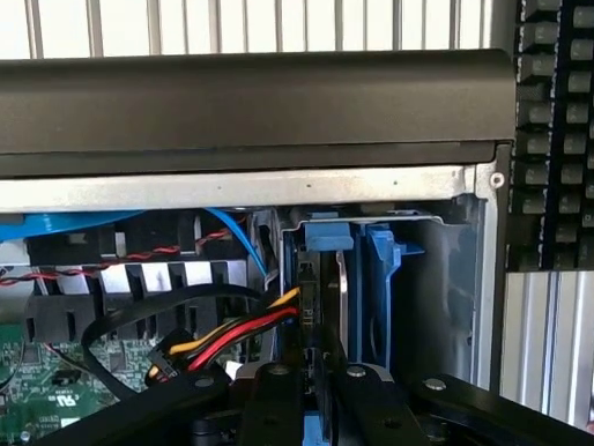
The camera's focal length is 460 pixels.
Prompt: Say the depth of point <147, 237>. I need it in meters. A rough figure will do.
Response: 0.21

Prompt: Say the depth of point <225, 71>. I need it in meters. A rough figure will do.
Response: 0.14

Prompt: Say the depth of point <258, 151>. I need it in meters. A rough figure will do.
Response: 0.14

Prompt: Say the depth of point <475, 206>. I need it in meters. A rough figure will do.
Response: 0.16

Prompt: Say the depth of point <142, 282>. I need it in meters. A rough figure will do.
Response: 0.22

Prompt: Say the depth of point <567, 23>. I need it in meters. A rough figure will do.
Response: 0.29

